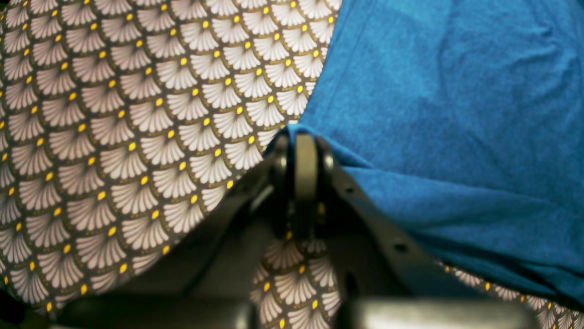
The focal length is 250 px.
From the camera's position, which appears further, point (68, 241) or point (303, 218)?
point (68, 241)

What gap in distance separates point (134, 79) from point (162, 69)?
23 mm

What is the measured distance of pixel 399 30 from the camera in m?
0.245

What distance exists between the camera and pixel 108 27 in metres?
0.203

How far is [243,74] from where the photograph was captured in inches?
8.48

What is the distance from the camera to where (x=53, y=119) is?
0.183 meters

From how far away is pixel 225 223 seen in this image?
0.069 m

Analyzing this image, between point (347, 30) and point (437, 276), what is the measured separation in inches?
9.46

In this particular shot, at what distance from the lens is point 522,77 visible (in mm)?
255

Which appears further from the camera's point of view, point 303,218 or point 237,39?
point 237,39

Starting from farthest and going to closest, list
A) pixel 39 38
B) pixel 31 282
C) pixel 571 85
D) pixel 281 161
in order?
pixel 571 85 > pixel 39 38 > pixel 31 282 > pixel 281 161

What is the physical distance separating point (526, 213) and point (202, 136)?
11.41 inches

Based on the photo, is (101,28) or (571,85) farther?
(571,85)

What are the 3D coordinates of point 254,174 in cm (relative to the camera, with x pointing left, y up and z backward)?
(1.6, -0.3, -9.4)

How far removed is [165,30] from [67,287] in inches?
8.14

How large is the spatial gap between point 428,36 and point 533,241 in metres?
0.213

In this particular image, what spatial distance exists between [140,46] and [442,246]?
295 mm

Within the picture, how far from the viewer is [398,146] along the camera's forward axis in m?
0.219

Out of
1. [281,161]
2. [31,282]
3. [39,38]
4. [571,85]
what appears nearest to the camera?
[281,161]

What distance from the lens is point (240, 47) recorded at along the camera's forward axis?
0.220 m

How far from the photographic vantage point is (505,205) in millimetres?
216

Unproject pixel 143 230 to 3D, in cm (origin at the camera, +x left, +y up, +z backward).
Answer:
(11.1, -4.6, -17.8)

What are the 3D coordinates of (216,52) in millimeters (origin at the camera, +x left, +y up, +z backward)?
(69, 99, -215)
